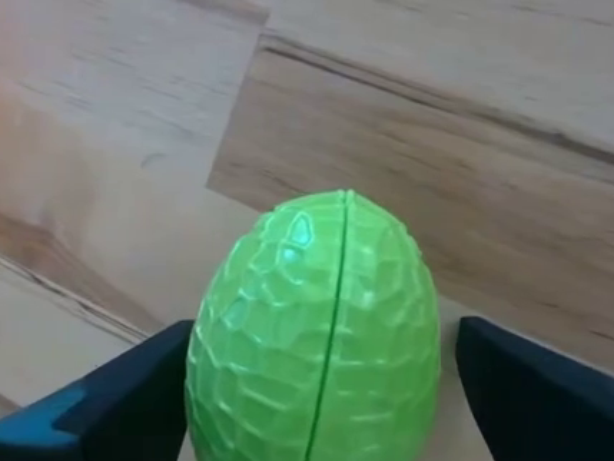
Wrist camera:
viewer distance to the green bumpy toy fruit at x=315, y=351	7.3 centimetres
